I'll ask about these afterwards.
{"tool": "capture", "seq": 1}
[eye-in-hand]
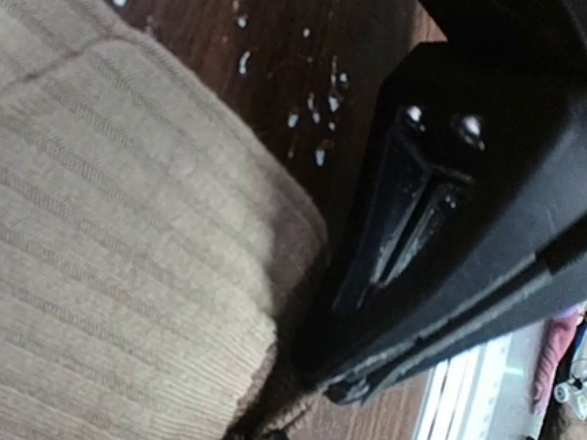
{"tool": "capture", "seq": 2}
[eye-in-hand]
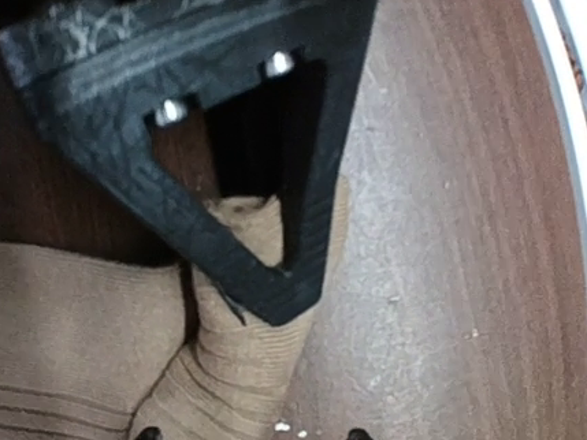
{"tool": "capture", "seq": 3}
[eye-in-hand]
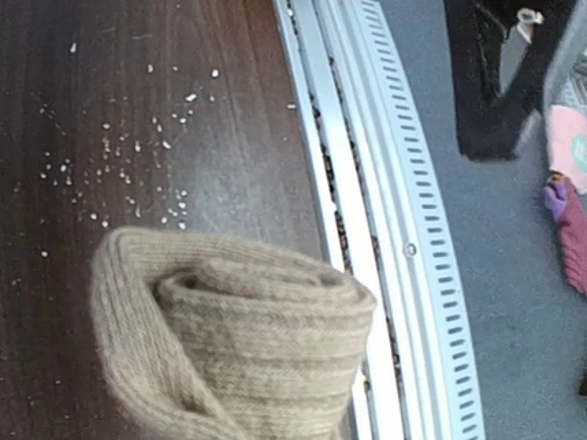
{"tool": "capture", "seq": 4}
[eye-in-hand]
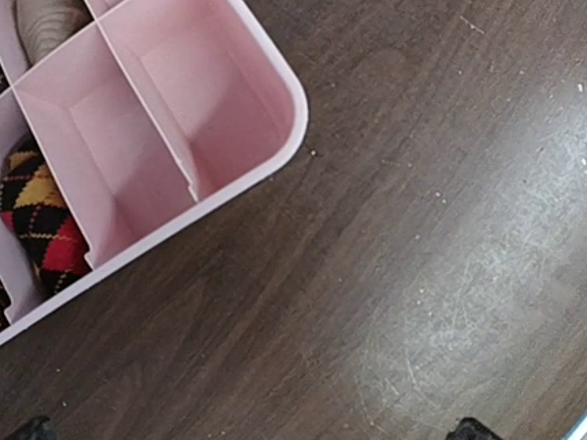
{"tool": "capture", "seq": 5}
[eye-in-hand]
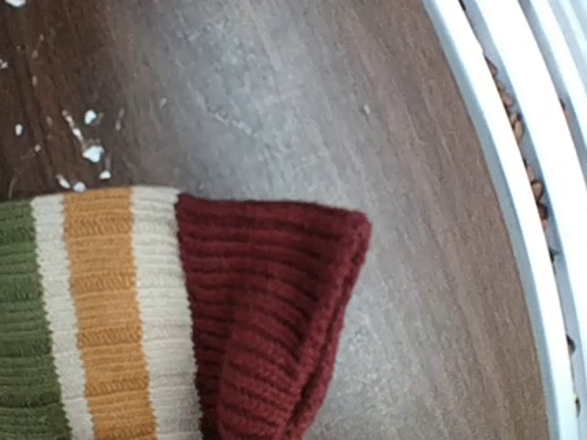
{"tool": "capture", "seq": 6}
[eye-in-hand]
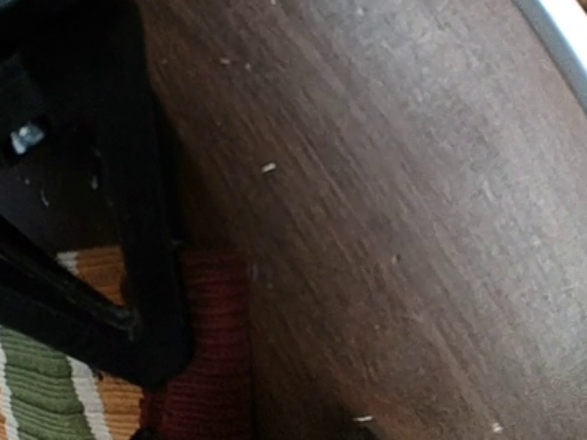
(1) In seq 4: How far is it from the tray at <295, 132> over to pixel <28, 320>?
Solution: 15.4 centimetres.
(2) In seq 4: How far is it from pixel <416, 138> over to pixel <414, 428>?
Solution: 18.5 centimetres.
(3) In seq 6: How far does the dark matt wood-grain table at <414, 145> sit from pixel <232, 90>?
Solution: 4.6 centimetres.
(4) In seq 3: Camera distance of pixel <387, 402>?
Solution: 33.1 centimetres.
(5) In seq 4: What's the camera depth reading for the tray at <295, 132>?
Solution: 18.9 centimetres.
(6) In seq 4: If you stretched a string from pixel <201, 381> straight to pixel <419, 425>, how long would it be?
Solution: 14.5 centimetres.
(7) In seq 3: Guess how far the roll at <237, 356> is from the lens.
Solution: 5.9 centimetres.
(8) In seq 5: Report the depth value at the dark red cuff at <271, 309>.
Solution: 8.8 centimetres.
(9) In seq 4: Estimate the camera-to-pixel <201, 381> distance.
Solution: 27.8 centimetres.
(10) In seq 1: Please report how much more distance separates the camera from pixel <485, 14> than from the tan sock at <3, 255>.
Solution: 2.1 centimetres.
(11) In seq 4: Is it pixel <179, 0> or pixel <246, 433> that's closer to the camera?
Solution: Pixel <179, 0>.
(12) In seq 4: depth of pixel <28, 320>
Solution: 19.3 centimetres.
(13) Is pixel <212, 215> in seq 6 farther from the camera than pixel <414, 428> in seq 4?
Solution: No.
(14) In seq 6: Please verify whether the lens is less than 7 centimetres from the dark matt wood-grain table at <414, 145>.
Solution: No.
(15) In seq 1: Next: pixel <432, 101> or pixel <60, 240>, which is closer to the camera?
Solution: Pixel <60, 240>.
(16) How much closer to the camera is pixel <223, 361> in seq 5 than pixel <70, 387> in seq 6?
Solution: 2.3 centimetres.
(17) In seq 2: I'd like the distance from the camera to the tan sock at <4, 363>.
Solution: 11.1 centimetres.
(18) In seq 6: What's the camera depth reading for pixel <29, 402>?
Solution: 11.5 centimetres.
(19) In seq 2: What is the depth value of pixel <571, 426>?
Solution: 15.4 centimetres.
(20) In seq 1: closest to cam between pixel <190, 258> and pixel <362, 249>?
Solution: Pixel <190, 258>.
